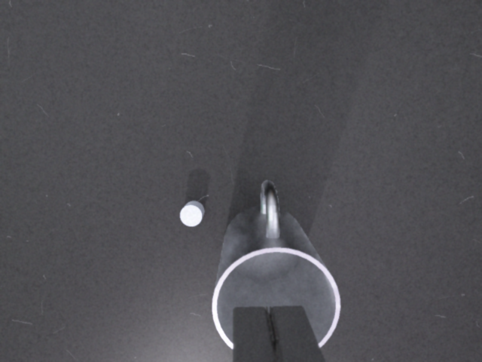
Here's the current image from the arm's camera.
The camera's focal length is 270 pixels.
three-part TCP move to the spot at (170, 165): Left 7.9cm, then up 3.6cm, then forward 19.9cm
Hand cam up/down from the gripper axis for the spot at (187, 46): Up
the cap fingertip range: 18.8cm
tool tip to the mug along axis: 19.1cm
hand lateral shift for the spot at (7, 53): Left 23.7cm
